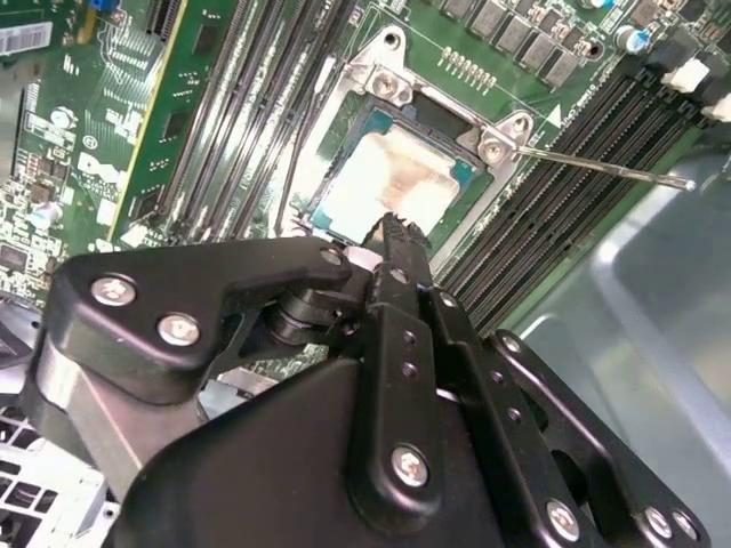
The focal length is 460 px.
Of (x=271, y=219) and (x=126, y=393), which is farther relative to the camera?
(x=271, y=219)

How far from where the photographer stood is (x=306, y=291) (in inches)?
4.13

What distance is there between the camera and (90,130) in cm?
17.0

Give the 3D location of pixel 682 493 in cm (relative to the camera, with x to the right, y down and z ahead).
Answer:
(9.0, 6.3, 12.7)

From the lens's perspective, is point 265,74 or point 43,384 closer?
point 43,384

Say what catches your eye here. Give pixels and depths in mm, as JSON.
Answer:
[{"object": "lever", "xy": [594, 167], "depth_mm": 131}]

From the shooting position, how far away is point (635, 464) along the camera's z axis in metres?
0.093

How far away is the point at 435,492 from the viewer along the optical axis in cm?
6.0

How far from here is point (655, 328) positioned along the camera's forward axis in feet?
0.520

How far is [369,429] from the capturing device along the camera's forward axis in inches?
2.59

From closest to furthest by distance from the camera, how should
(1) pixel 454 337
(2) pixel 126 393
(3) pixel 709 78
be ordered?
(2) pixel 126 393 < (1) pixel 454 337 < (3) pixel 709 78

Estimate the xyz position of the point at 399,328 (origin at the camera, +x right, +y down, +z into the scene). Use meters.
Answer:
(0.007, 0.012, 0.093)

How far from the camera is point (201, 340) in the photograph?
0.069 metres

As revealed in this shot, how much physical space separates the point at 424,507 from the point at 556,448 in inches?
2.32

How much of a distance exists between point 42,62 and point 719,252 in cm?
22.4

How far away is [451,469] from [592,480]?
4.0 cm

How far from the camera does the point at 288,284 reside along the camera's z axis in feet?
0.326

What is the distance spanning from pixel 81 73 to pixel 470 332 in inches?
6.27
